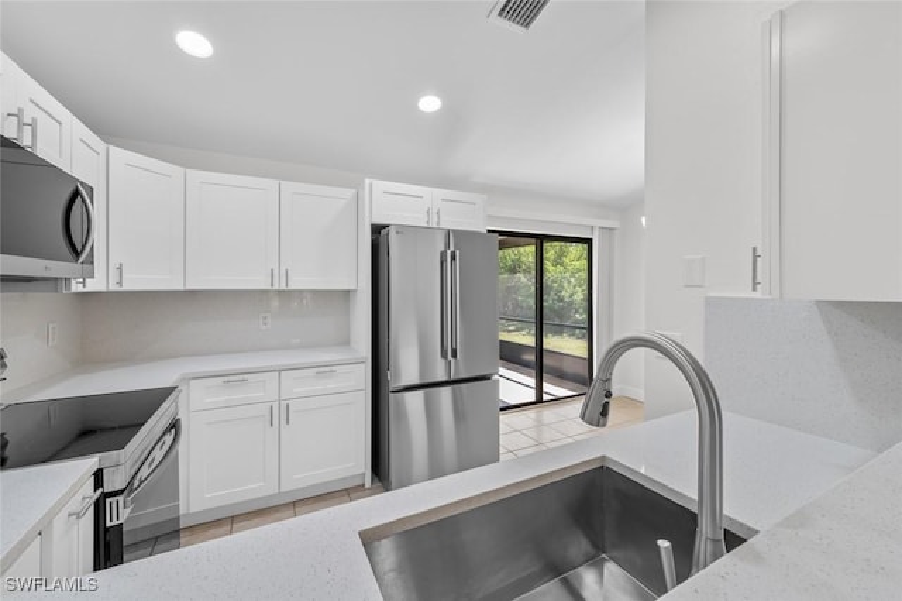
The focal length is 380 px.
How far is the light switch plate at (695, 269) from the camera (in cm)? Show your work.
Edges: (693, 255), (693, 288)
Physical size ~ 13.8 cm
Size in pixels = 288 - 255 = 33 px
Distance = focal length * physical size / size in pixels = 380 * 13.8 / 33 = 158.9 cm
